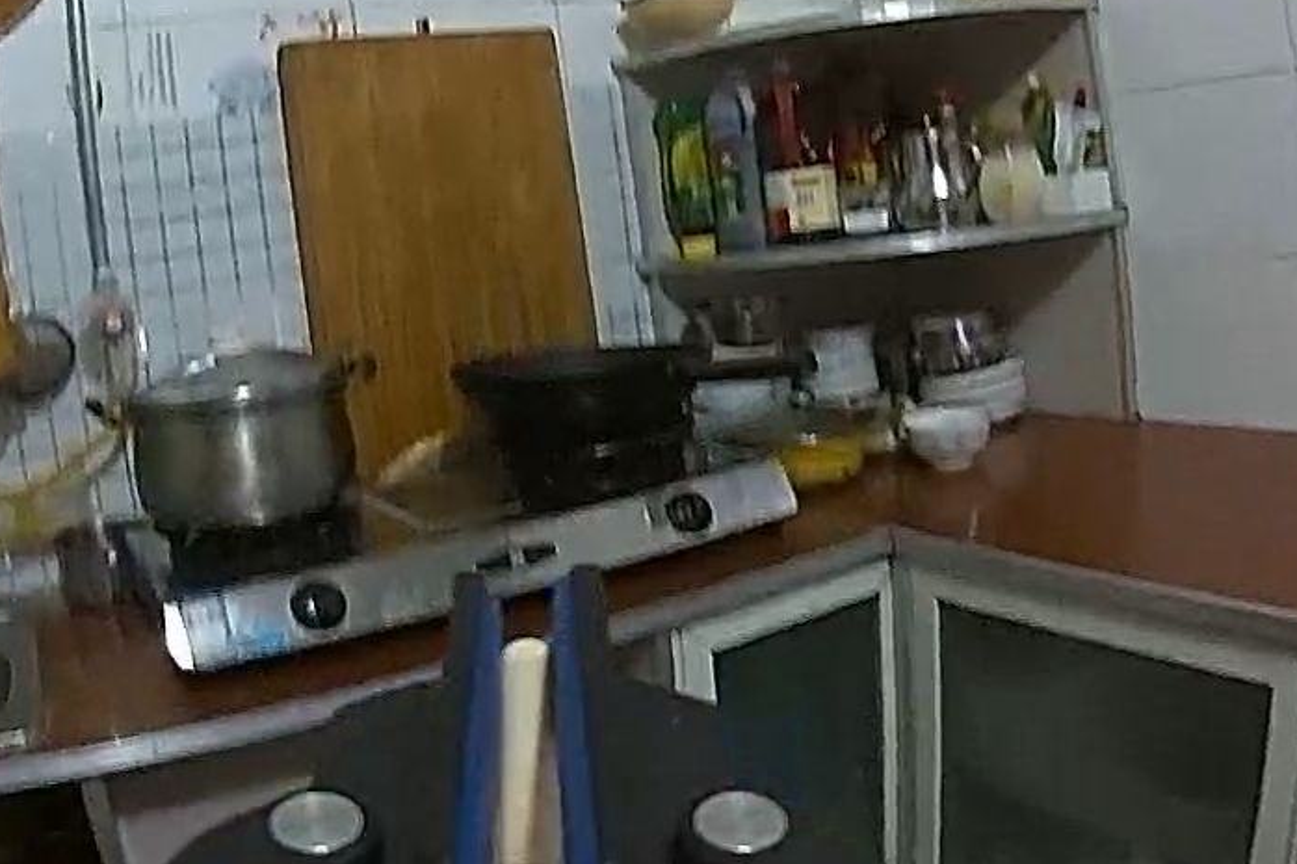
The breadth of the pot seen at 240,445 is about 241 millimeters.
As the crow flies, the pot seen at 240,445 to the gas stove seen at 365,571 is 189 millimeters.
Looking through the camera, the pot seen at 240,445 is about 1147 millimeters away.
